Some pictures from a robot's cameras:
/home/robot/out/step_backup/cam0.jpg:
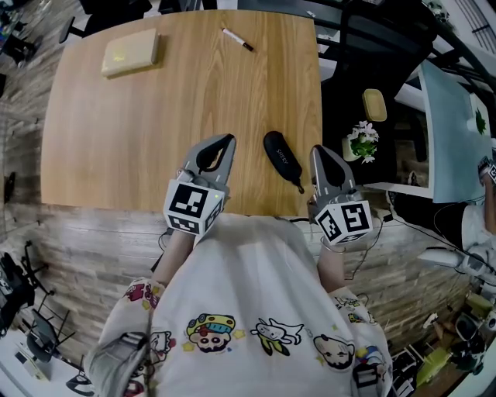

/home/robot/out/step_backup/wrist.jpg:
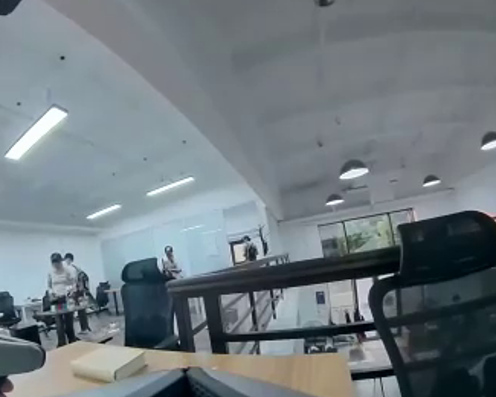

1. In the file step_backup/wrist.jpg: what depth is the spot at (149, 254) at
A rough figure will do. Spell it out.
four hundred eighty centimetres
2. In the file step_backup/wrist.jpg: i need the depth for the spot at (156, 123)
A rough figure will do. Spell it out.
three hundred forty-three centimetres
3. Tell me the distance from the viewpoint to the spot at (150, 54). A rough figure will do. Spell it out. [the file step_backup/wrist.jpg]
one hundred sixteen centimetres
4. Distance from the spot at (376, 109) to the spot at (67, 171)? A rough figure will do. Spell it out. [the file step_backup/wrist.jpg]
five hundred sixty-eight centimetres
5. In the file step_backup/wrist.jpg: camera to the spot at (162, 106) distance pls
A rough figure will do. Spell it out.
three hundred seventeen centimetres
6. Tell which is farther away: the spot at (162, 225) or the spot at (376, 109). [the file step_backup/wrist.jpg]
the spot at (162, 225)
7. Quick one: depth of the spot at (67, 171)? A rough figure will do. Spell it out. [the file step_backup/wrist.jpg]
three hundred sixty-five centimetres
